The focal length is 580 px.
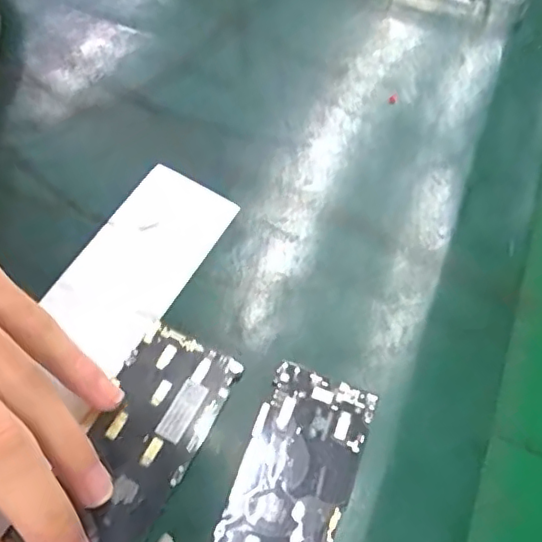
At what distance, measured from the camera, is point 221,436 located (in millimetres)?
229

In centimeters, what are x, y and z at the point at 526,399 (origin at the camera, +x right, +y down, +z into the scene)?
(11.5, 5.8, 25.7)

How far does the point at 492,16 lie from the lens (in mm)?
380

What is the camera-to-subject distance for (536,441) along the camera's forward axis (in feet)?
0.818

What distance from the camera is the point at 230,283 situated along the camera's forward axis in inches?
10.96

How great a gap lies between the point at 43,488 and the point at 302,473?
0.097 metres

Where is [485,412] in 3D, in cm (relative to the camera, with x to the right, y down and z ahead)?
(9.4, 6.2, 25.0)

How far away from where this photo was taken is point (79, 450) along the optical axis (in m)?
0.199

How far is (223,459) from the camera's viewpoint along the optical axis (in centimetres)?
22.5

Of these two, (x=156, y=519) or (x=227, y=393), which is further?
(x=227, y=393)

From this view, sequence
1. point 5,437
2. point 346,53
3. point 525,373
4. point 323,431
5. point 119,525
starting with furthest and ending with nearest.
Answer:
point 346,53, point 525,373, point 323,431, point 119,525, point 5,437

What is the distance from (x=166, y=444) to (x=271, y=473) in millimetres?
43

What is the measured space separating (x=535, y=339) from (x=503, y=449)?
0.059 metres

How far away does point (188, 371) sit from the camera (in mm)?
240

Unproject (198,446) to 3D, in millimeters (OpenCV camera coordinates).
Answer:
(-29, 70, 226)

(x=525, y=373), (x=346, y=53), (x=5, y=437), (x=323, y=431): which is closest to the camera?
(x=5, y=437)

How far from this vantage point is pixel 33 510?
17.7 centimetres

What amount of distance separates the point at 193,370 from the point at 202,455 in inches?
1.40

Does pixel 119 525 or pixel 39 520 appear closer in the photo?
pixel 39 520

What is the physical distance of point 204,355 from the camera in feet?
0.800

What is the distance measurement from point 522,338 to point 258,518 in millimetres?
149

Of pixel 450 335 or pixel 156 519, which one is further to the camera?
pixel 450 335

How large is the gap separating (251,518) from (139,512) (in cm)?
4.2
